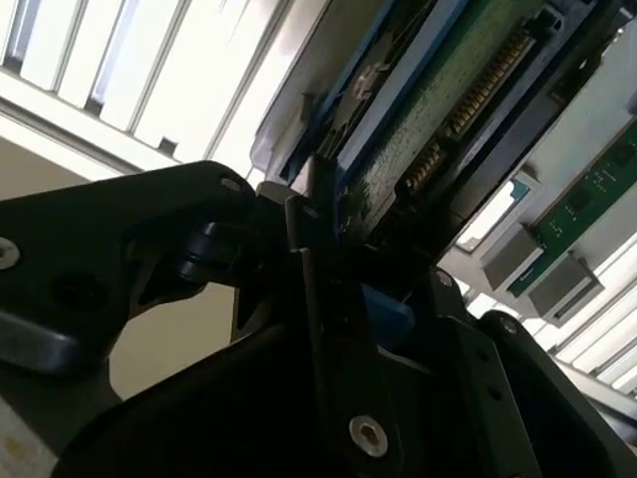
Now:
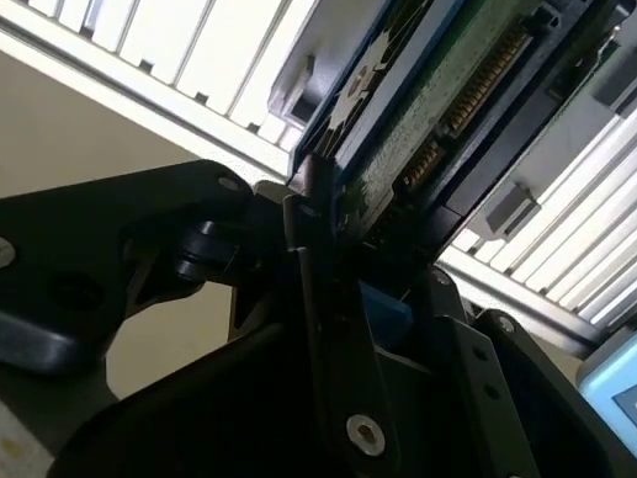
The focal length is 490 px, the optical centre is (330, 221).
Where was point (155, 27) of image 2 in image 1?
[103, 59]
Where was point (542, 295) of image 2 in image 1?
[592, 376]
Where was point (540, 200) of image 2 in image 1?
[597, 271]
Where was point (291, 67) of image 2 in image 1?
[282, 107]
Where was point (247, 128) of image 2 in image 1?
hidden
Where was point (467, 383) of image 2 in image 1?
on the gripper
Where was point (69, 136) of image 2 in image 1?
[2, 192]
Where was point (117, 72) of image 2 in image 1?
[57, 115]
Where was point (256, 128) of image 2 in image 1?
hidden
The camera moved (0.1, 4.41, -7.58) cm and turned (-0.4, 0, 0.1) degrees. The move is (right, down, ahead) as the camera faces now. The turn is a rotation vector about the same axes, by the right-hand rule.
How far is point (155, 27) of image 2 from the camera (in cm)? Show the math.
Match in image 1: (103, 59)
Lens distortion: small
With the camera's turn undone = (103, 59) rotated by (0.4, 0, -0.1) degrees = (102, 56)
Disparity in x = 102 - 155 = -53 px
Pixels from centre = 102 - 330 = -228 px
Depth = (focal length × move right - pixels from centre × move ahead) / disparity = (490 × 0.1 - (-228) × (-7.58)) / (-53) = (49 - 1728.24) / (-53) = -1679.24 / (-53) = 31.7 cm
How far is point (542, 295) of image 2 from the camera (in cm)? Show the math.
Match in image 1: (592, 376)
Lens distortion: small
With the camera's turn undone = (592, 376) rotated by (0.4, 0, -0.1) degrees = (592, 372)
Disparity in y = 372 - 295 = 77 px
Pixels from centre = 372 - 221 = 151 px
Depth = (focal length × move down - pixels from centre × move ahead) / disparity = (490 × 4.41 - 151 × (-7.58)) / 77 = (2160.9 - (-1144.58)) / 77 = 3305.48 / 77 = 42.9 cm
